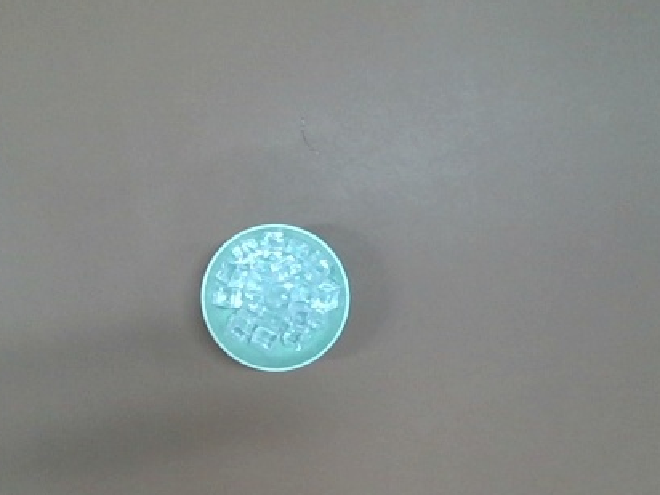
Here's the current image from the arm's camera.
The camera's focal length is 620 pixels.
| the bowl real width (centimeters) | 13.7 |
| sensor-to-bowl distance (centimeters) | 57.7 |
